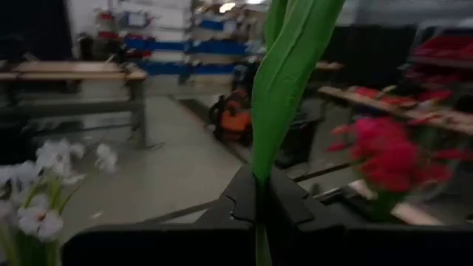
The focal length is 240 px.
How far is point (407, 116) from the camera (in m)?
2.403
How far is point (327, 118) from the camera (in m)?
4.744
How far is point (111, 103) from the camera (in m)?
2.540
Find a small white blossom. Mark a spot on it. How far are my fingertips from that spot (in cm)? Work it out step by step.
Where the fingertips would meet: at (260, 176), depth ≈ 11.0 cm
Small white blossom: at (40, 222), depth ≈ 24.6 cm
Ahead = object depth - fingertip depth = 24.6 - 11.0 = 13.6 cm
Right of the fingertips ≈ -21.6 cm
Down from the fingertips ≈ 7.2 cm
Distance = √(ahead² + right² + down²) = √(13.6² + (-21.6)² + 7.2²) = 26.5 cm
